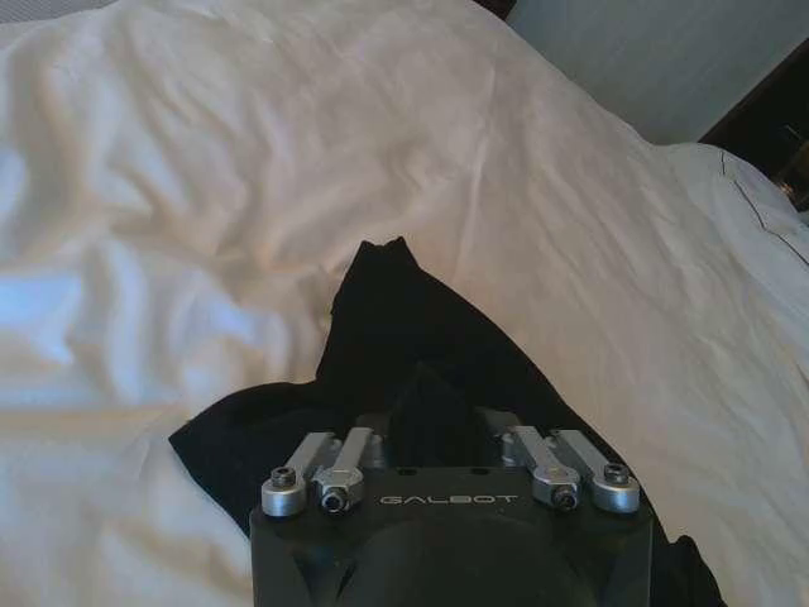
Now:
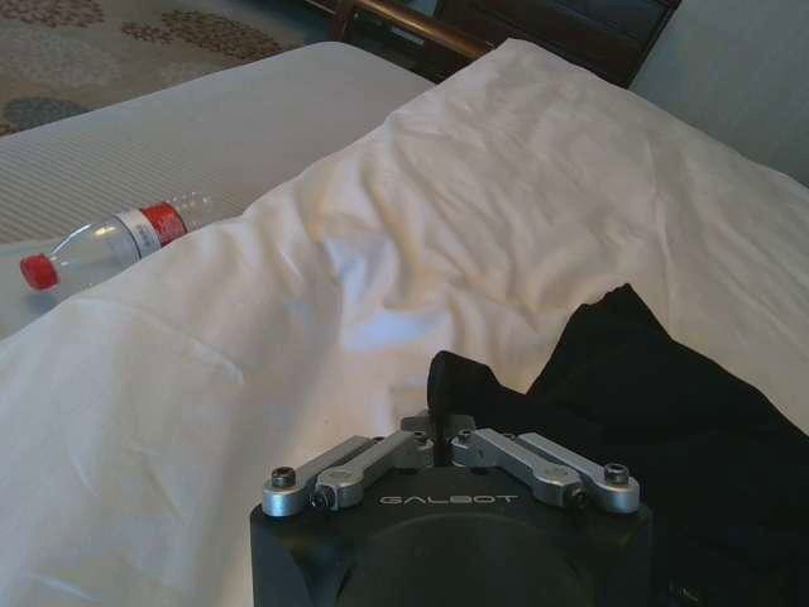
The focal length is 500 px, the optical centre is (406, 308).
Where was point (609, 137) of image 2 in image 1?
[449, 57]
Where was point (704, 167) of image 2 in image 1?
[549, 106]
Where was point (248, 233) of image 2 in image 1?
out of view
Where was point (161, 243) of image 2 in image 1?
out of view
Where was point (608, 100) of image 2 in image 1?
[463, 17]
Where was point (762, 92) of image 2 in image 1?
[628, 42]
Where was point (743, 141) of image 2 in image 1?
[607, 89]
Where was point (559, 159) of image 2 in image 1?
[376, 74]
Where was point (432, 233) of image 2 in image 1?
[127, 149]
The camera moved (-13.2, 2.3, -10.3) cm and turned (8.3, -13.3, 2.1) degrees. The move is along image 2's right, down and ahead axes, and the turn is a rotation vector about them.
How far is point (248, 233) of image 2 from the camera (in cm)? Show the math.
Same point in image 1: out of view, so can't triangulate
Estimated depth ≈ 37.4 cm
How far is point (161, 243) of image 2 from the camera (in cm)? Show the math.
Same point in image 1: out of view, so can't triangulate
Estimated depth ≈ 52.3 cm
